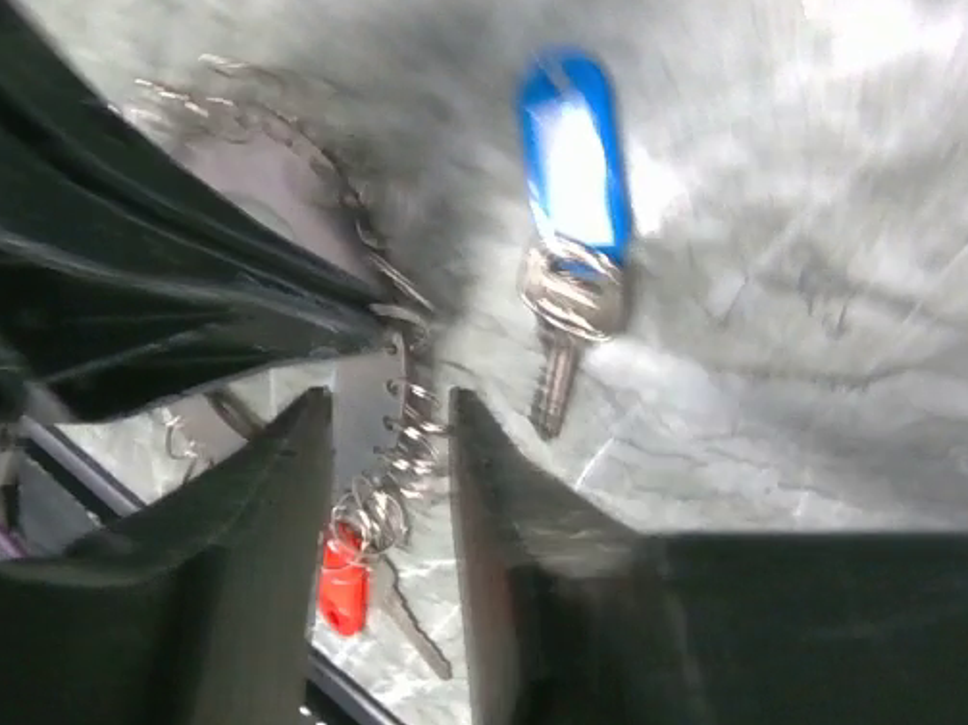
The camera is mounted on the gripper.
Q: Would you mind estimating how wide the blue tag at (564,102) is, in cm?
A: Best guess: 2.2 cm.
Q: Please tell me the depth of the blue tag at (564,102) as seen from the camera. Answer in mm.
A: 162 mm.
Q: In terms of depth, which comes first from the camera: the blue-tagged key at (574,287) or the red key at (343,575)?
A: Pretty sure it's the blue-tagged key.
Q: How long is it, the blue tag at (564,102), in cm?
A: Approximately 4.2 cm.
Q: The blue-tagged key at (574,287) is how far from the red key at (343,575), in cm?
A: Around 14.5 cm, point to point.
